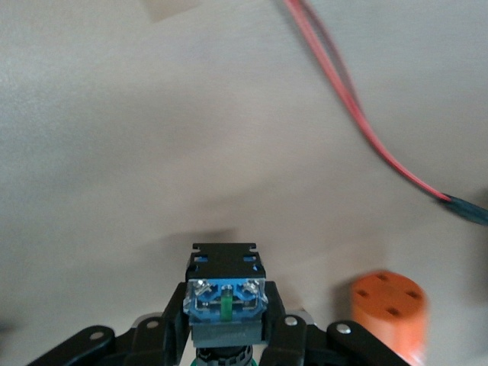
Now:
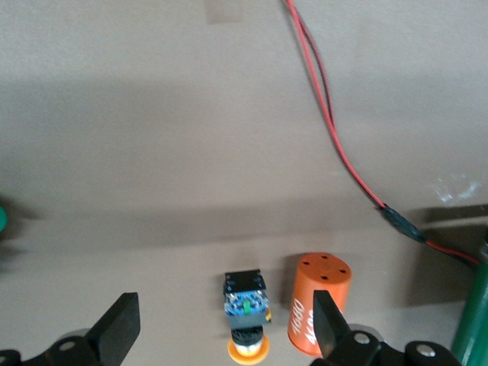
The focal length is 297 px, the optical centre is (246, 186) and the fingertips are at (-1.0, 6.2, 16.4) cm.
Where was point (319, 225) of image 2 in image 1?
[365, 231]
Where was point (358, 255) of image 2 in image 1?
[424, 263]
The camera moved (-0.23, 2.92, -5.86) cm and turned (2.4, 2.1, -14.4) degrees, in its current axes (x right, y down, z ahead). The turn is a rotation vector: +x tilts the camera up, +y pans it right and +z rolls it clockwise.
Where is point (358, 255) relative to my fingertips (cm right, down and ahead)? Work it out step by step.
Match in image 1: (424, 263)
Lens distortion: small
Corrected for the turn = (424, 263) rotated by (-2.4, -2.1, 14.4) degrees = (386, 315)
Shift in y = 315 - 255 = 60 px
Pixels from centre = 315 - 186 = 129 px
Depth = (focal length × move down - pixels from centre × move ahead) / shift = (297 × 2.92 - 129 × (-5.86)) / 60 = (867.24 - (-755.94)) / 60 = 1623.18 / 60 = 27.1 cm
Right of the camera = (x - centre x) × depth / focal length = (358 - 246) × 27.1 / 297 = 10.2 cm
Down from the camera = (y - centre y) × depth / focal length = (255 - 186) × 27.1 / 297 = 6.3 cm
From the fingertips = (right, down, depth) - fingertips = (10.2, 6.3, 27.1) - (-1.0, 6.2, 16.4) = (11.2, 0.1, 10.7) cm
Would the fingertips close on that exact spot? no
